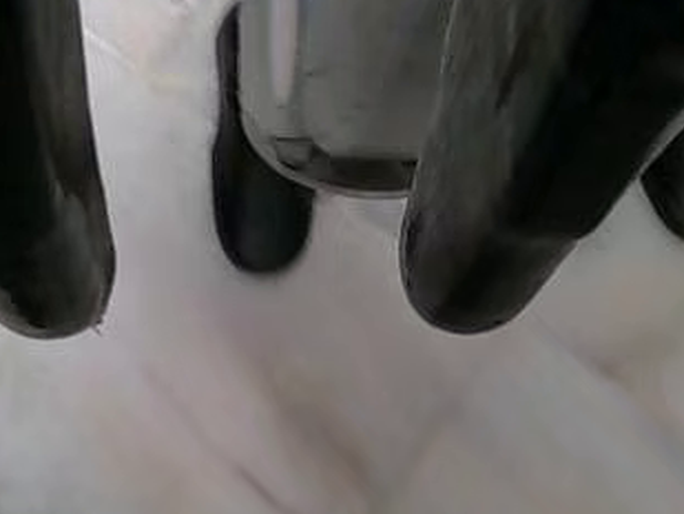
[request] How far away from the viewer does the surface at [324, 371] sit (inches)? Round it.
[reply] It's 24 inches away.
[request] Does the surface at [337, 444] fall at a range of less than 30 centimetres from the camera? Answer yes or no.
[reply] no
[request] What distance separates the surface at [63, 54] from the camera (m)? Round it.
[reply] Somewhere near 0.07 metres.
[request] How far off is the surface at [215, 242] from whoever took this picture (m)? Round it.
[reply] Estimated at 0.61 metres.
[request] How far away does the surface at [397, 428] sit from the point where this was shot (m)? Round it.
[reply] Looks like 0.62 metres.
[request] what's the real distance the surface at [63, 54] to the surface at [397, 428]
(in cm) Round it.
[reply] They're about 56 centimetres apart.
